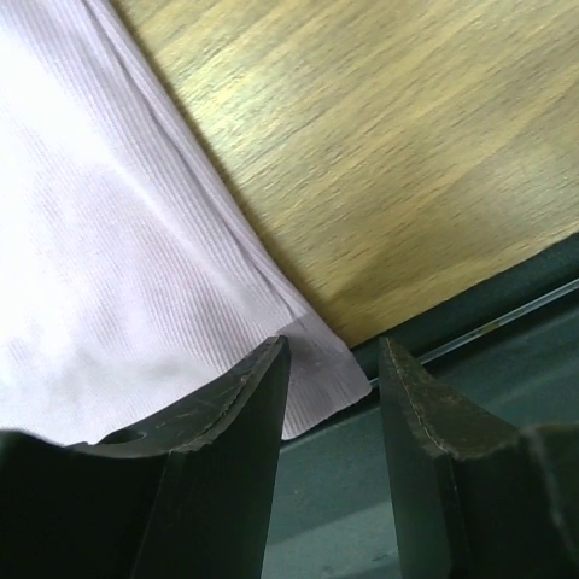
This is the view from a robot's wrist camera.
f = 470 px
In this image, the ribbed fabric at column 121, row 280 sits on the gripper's left.
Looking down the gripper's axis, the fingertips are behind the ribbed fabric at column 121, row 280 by 2 centimetres.
